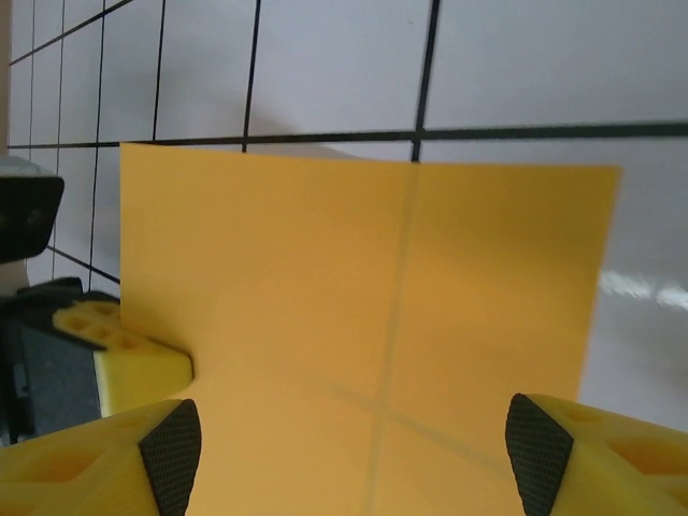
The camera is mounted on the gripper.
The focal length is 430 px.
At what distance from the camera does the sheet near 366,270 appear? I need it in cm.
About 16.0 cm
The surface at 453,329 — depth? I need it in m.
About 0.138 m
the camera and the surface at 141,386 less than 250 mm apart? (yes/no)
Yes
